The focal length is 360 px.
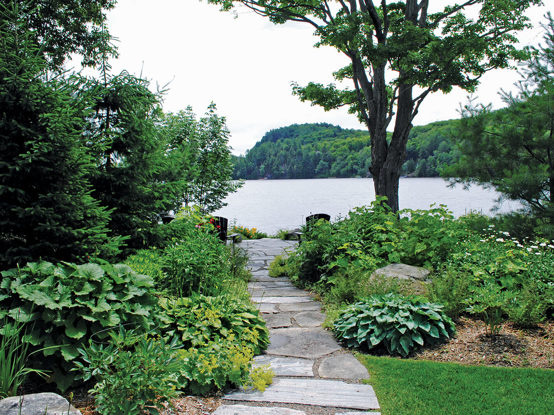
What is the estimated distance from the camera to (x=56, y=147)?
329 centimetres

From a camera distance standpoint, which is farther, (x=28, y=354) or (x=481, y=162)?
(x=481, y=162)

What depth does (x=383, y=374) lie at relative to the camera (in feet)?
9.62

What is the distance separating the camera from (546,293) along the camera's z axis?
11.8 feet

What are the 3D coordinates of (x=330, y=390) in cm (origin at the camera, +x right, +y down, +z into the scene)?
(40, 136, 268)

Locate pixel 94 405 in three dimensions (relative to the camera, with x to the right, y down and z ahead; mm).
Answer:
(-1056, 1153, 2152)

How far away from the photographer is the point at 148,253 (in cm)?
411

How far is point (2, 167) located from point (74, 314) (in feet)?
5.17

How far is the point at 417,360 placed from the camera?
3.18 m

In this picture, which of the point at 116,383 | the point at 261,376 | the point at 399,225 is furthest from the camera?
the point at 399,225

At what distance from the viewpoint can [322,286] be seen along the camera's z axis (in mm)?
5343

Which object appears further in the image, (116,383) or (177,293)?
(177,293)

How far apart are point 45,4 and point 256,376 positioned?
11.1 meters

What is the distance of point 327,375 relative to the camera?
9.69 feet

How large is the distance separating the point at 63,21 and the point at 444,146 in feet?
56.1

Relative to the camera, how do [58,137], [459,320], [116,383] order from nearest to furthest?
[116,383] → [58,137] → [459,320]

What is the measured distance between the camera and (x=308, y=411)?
2.40 meters

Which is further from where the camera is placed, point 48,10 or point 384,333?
point 48,10

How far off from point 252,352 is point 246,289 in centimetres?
194

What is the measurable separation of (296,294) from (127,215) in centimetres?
262

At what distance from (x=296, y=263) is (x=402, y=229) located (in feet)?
6.27

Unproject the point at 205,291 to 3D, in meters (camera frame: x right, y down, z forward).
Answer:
(-0.78, 0.93, 4.03)

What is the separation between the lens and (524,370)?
9.56ft
